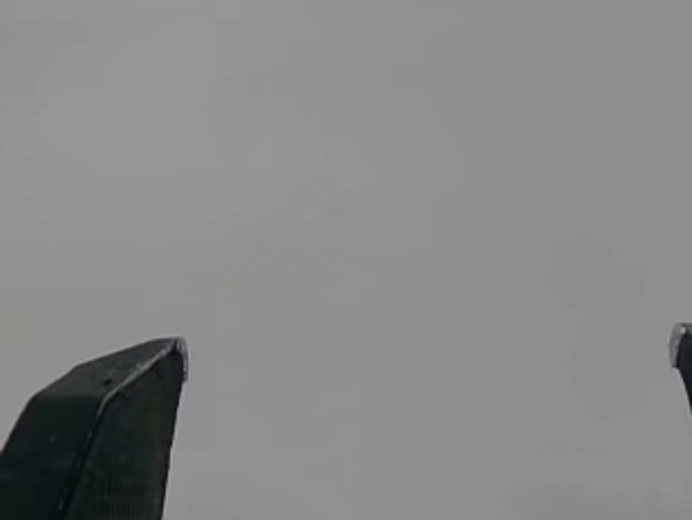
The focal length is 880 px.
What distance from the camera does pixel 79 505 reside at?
68 mm

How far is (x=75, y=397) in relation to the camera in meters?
0.078

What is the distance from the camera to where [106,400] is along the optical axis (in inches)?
3.06

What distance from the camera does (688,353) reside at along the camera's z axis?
0.330ft
